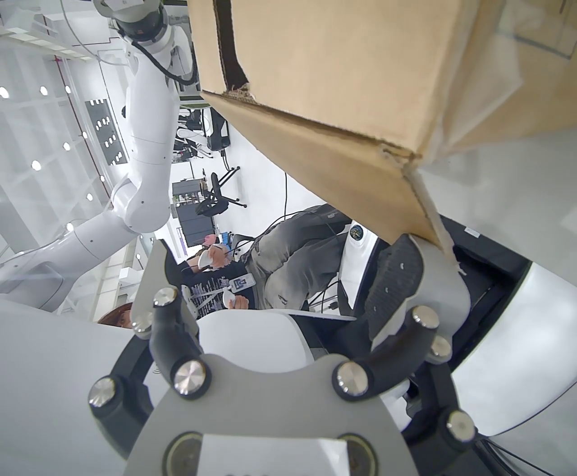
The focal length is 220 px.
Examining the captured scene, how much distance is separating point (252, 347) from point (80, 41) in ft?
25.665

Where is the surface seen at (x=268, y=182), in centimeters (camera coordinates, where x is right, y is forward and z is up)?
(-12.8, 222.5, 50.5)

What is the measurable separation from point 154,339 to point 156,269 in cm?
3.5

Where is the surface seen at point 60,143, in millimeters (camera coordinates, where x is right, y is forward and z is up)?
(-5255, 4788, 2126)

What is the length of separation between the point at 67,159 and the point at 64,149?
0.789ft

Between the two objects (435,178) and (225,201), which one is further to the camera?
(225,201)

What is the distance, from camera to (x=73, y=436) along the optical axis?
0.208 meters

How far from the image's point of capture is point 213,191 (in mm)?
3006

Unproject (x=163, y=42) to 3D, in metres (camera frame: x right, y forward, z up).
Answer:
(-0.164, 0.284, 0.268)

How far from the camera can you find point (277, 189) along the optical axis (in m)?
2.059

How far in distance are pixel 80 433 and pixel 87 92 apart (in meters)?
7.690

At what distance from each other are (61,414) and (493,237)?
1.526ft

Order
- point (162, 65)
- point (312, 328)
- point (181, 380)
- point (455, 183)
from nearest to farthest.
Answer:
point (181, 380), point (455, 183), point (162, 65), point (312, 328)

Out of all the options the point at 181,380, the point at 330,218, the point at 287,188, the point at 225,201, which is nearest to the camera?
the point at 181,380

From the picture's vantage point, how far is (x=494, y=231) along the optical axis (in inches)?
6.19

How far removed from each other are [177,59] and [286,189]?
1.586m

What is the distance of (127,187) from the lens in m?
0.447

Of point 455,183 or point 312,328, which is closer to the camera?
point 455,183

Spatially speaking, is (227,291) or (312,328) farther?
(227,291)

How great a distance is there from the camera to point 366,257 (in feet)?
2.125

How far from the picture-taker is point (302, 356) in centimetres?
33.5

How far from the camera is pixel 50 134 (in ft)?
14.752

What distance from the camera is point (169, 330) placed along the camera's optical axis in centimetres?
7.2
